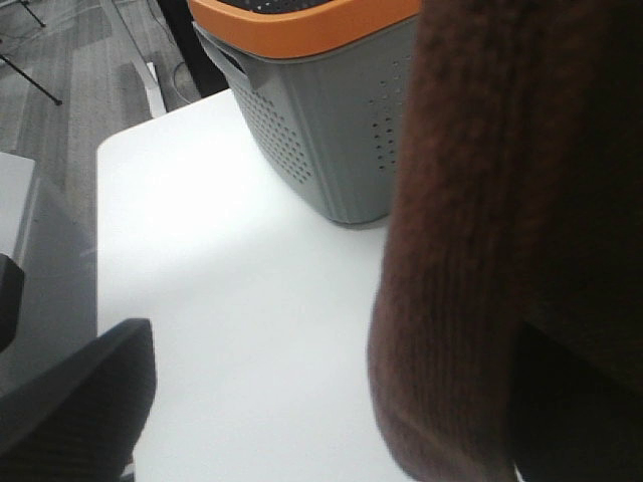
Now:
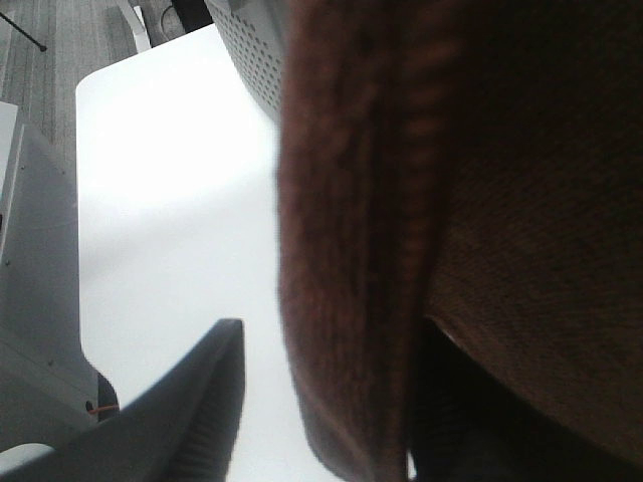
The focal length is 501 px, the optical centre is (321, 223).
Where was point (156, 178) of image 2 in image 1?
[172, 234]
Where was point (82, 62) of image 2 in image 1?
[96, 116]
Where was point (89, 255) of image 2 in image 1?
[108, 309]
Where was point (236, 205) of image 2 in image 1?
[248, 260]
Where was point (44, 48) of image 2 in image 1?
[60, 102]
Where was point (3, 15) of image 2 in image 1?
[21, 71]
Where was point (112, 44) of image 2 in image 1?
[125, 98]
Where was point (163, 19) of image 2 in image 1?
[175, 75]
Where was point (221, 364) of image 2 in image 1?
on the gripper
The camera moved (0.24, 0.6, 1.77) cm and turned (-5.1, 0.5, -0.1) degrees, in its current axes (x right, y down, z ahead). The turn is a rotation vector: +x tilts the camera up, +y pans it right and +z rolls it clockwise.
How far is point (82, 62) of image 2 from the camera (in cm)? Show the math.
Match in image 1: (96, 116)
Lens distortion: small
Without the rotation = (96, 116) rotated by (5.1, -0.5, 0.1) degrees = (86, 67)
Disparity in y = 67 - 62 = 5 px, too small to triangulate
Depth by eye ≈ 170.2 cm
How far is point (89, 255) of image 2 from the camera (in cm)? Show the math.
Match in image 1: (108, 309)
Lens distortion: small
Without the rotation = (108, 309) rotated by (5.1, -0.5, 0.1) degrees = (105, 264)
Disparity in x = 105 - 89 = 16 px
Pixels from centre = 105 - 321 = -216 px
Depth = (focal length * move right - pixels from centre * move ahead) / disparity = (501 * 0.24 - (-216) * 1.77) / 16 = (120.24 - (-382.32)) / 16 = 502.56 / 16 = 31.4 cm
